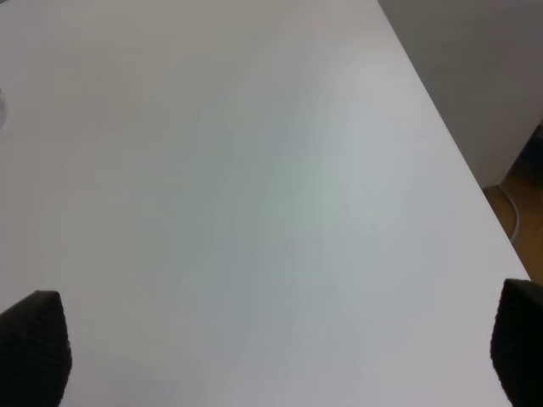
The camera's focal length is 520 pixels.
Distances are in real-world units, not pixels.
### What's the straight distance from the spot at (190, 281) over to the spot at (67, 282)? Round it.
0.09 m

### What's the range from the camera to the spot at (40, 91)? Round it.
0.49 m

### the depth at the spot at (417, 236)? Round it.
0.41 m

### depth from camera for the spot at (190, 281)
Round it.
0.37 m

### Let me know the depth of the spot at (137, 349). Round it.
0.34 m

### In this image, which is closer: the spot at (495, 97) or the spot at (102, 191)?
the spot at (102, 191)

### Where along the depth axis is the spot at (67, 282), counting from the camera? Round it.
0.37 m

